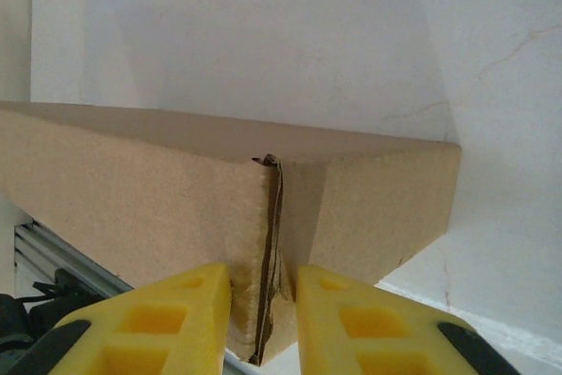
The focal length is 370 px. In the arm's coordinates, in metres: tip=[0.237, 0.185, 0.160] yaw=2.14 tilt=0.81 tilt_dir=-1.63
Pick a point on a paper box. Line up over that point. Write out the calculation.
Paper box: at (117, 196)
Spot straight below the gripper: (262, 280)
Offset right in the picture ~ -0.057 m
Offset up in the picture ~ 0.016 m
Picture right, in the arm's axes = (cos(yaw), sin(yaw)) = (cos(2.14), sin(2.14)) = (-0.539, 0.842)
Picture up, in the arm's axes = (-sin(yaw), cos(yaw)) = (-0.842, -0.539)
Move = offset right * picture right + offset up * picture up = -0.057 * (-0.539, 0.842) + 0.016 * (-0.842, -0.539) = (0.017, -0.057) m
Target = tip + move = (0.237, 0.185) + (0.017, -0.057) = (0.254, 0.128) m
Length of the move = sqrt(0.017**2 + (-0.057)**2) = 0.059 m
Lined up already (within 0.02 m)? 0.059 >= 0.02, so no
